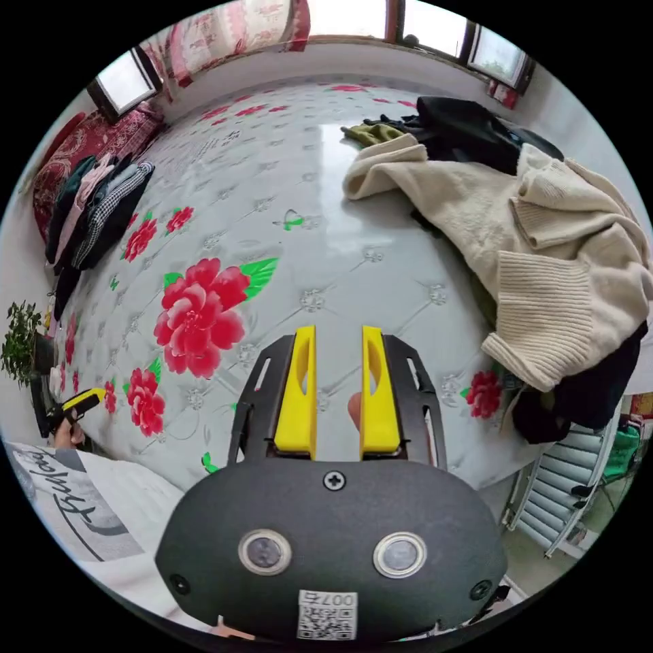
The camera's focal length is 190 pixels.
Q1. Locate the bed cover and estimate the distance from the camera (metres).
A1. (272, 204), 0.290 meters

